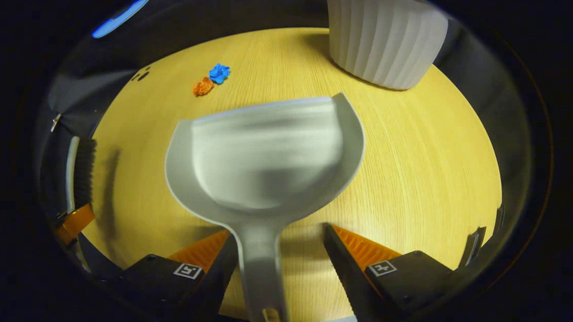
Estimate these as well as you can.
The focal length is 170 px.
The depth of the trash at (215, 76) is 221 mm.
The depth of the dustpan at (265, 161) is 165 mm.
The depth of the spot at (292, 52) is 259 mm.
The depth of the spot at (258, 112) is 173 mm.
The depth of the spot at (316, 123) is 172 mm.
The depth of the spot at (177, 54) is 344 mm.
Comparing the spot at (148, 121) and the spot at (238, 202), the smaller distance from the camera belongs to the spot at (238, 202).
